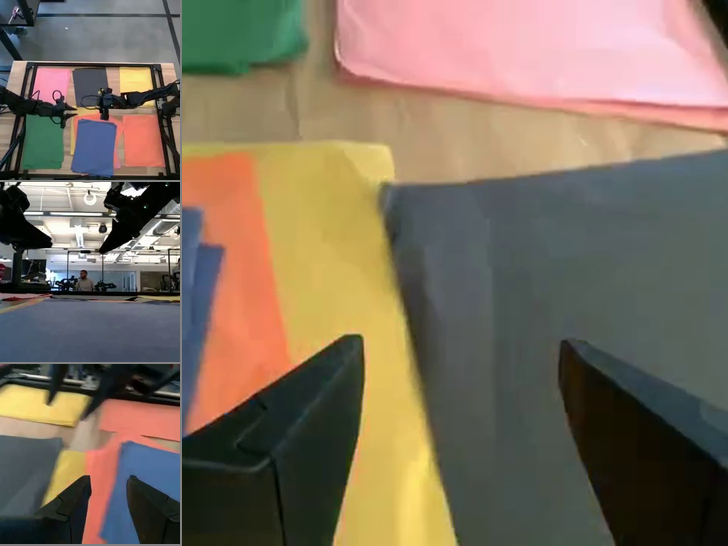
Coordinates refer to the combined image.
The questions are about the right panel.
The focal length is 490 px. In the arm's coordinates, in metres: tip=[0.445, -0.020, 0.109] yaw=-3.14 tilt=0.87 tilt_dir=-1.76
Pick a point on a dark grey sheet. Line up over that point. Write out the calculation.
Dark grey sheet: at (617, 303)
Spot straight below the gripper: (385, 443)
Offset right in the image ~ 0.127 m
Offset up in the image ~ 0.079 m
Image right, in the arm's axes = (cos(yaw), sin(yaw)) = (cos(-3.14), sin(-3.14)) = (-1.000, -0.002)
Image up, in the arm's axes = (-sin(yaw), cos(yaw)) = (0.002, -1.000)
Move = offset right * image right + offset up * image up = 0.127 * (-1.000, -0.002) + 0.079 * (0.002, -1.000) = (-0.127, -0.079) m
Goal = tip + move = (0.445, -0.020) + (-0.127, -0.079) = (0.318, -0.099) m
Length of the move = sqrt((-0.127)**2 + (-0.079)**2) = 0.150 m
Lined up to begin with (within 0.02 m)? 0.150 >= 0.02, so no
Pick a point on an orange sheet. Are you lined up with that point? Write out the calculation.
Orange sheet: at (229, 289)
Spot straight below the gripper: (385, 443)
Offset right in the image ~ -0.075 m
Offset up in the image ~ 0.064 m
Image right, in the arm's axes = (cos(yaw), sin(yaw)) = (cos(-3.14), sin(-3.14)) = (-1.000, -0.002)
Image up, in the arm's axes = (-sin(yaw), cos(yaw)) = (0.002, -1.000)
Move = offset right * image right + offset up * image up = -0.075 * (-1.000, -0.002) + 0.064 * (0.002, -1.000) = (0.075, -0.064) m
Goal = tip + move = (0.445, -0.020) + (0.075, -0.064) = (0.520, -0.084) m
Length of the move = sqrt(0.075**2 + (-0.064)**2) = 0.099 m
Lined up (within 0.02 m)? 0.099 >= 0.02, so no
